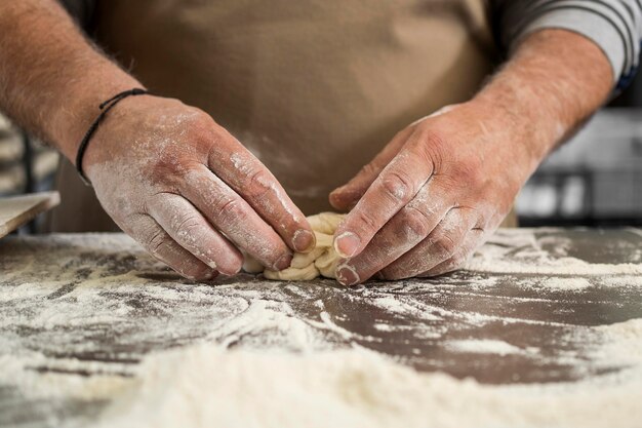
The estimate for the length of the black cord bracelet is 6.6 cm.
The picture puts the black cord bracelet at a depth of 62.6 cm.
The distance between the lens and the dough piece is 62.4 cm.
